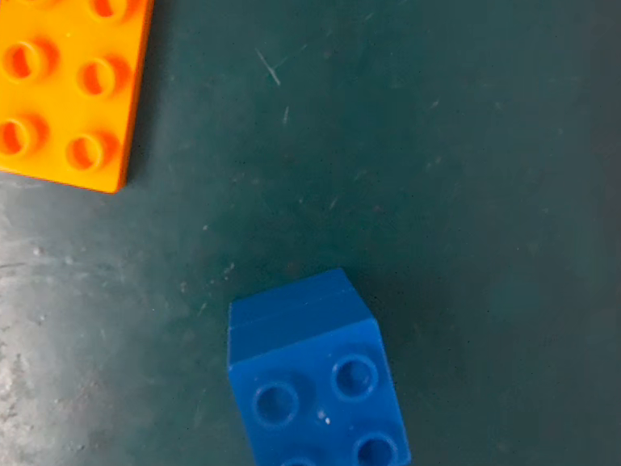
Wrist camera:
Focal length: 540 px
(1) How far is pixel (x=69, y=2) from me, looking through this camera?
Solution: 11.9 centimetres.
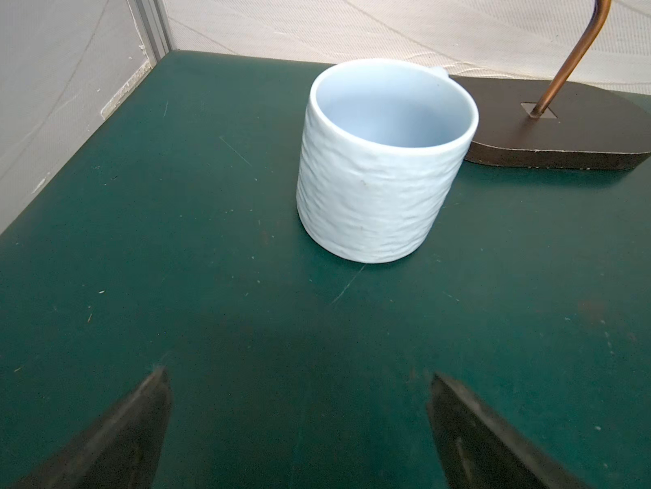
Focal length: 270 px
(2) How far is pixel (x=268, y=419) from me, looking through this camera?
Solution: 13.6 centimetres.
